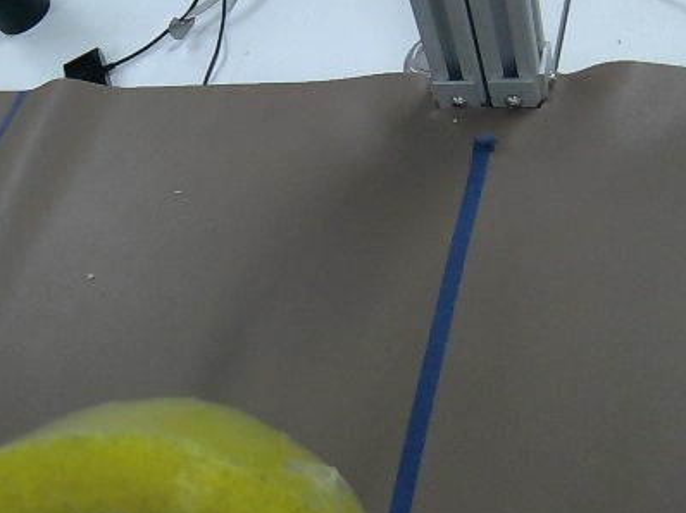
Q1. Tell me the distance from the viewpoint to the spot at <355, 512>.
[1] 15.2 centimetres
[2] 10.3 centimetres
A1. 1

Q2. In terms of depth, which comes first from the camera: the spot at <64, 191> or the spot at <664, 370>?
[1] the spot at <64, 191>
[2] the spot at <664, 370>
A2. 2

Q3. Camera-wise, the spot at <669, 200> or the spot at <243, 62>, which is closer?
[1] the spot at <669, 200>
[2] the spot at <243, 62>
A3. 1

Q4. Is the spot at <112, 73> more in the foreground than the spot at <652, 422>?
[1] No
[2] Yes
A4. 1

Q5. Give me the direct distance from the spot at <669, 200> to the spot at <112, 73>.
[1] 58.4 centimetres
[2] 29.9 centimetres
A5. 1

